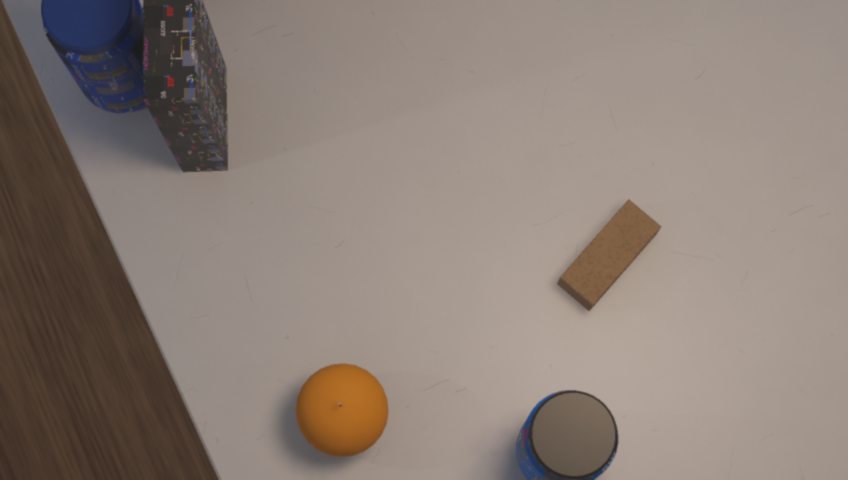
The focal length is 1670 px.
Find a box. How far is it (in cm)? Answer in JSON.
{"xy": [608, 255], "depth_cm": 126.7}
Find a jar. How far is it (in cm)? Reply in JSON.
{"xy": [567, 438], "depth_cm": 114.2}
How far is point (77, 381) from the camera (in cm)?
192.7
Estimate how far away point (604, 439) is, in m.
1.142
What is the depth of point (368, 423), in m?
1.212
